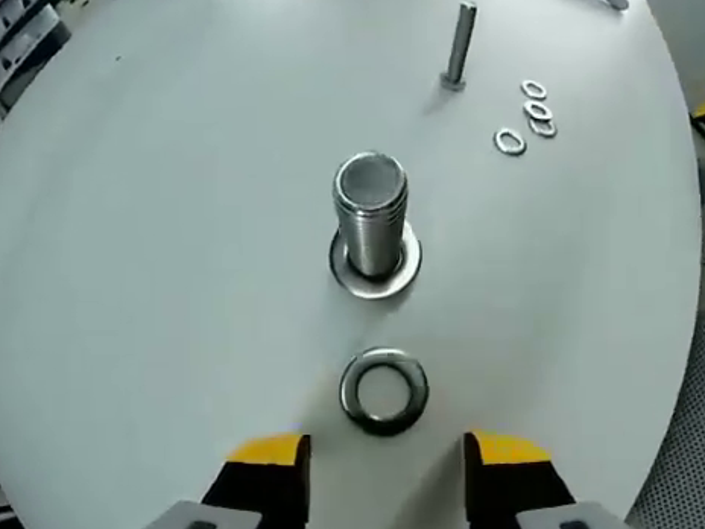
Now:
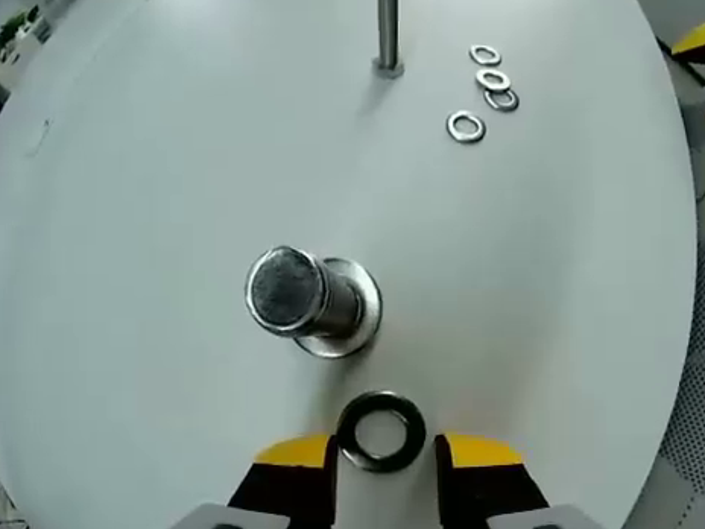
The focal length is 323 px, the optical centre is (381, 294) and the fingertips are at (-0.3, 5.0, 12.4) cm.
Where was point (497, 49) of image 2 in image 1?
[545, 87]
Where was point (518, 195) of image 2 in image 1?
[548, 206]
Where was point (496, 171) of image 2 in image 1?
[531, 183]
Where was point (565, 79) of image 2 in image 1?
[600, 123]
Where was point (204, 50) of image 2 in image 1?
[286, 34]
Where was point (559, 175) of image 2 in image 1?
[585, 198]
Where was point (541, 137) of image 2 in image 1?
[573, 164]
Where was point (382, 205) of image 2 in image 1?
[430, 189]
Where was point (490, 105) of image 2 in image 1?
[532, 130]
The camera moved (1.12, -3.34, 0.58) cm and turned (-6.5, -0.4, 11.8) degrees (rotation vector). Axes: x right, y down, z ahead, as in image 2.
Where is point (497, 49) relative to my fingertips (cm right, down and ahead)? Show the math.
In image 1: (545, 87)
Lens distortion: too large to triangulate
Depth ≈ 14.5 cm
Right of the camera ≈ 7.1 cm
Down from the camera ≈ -15.0 cm
Offset = (right, down, depth) - fingertips = (7.1, -15.0, 14.5) - (-0.3, 5.0, 12.4) = (7.4, -20.0, 2.1) cm
Between the fingers? no
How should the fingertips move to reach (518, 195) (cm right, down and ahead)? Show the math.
In image 1: (548, 206)
Lens distortion: too large to triangulate
Depth ≈ 13.4 cm
Right of the camera ≈ 6.3 cm
Down from the camera ≈ -4.6 cm
Offset = (right, down, depth) - fingertips = (6.3, -4.6, 13.4) - (-0.3, 5.0, 12.4) = (6.6, -9.6, 1.0) cm
Between the fingers? no
